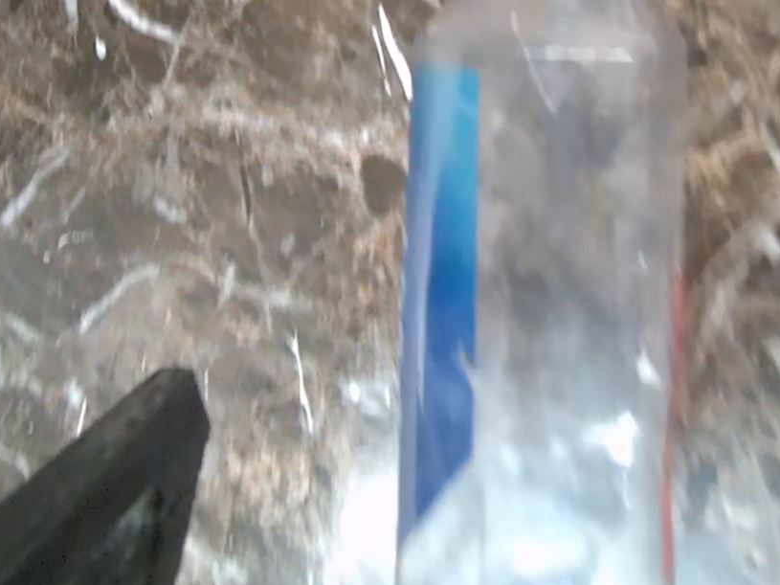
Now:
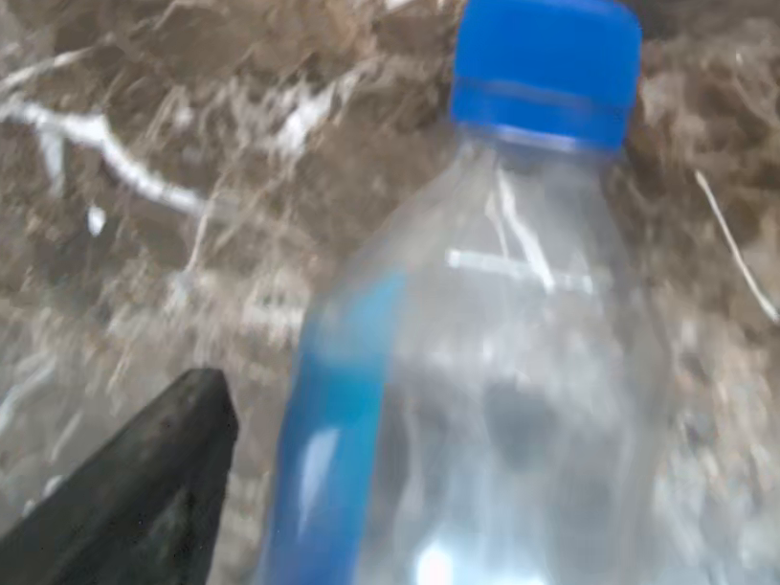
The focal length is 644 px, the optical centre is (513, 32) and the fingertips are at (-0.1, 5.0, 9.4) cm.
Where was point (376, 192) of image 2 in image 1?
[298, 27]
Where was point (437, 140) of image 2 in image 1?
out of view
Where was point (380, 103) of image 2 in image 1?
out of view
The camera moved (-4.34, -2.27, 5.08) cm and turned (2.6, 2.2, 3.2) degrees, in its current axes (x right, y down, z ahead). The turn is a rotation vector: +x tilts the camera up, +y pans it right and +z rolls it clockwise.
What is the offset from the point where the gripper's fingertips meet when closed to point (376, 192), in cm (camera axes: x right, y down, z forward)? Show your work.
Same point in image 1: (298, 27)
Lens distortion: small, but non-square pixels can throw off triangulation
Depth ≈ 14.7 cm
Right of the camera ≈ -3.1 cm
Down from the camera ≈ 3.4 cm
Offset = (right, down, depth) - fingertips = (-3.1, 3.4, 14.7) - (-0.1, 5.0, 9.4) = (-3.0, -1.6, 5.3) cm
Would closing now pinch that exact spot? no
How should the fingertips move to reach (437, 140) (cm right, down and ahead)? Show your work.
Same point in image 1: out of view, so can't triangulate
Depth ≈ 14.3 cm
Right of the camera ≈ -1.7 cm
Down from the camera ≈ 2.2 cm
Offset = (right, down, depth) - fingertips = (-1.7, 2.2, 14.3) - (-0.1, 5.0, 9.4) = (-1.6, -2.8, 4.9) cm
Would closing now pinch that exact spot? no
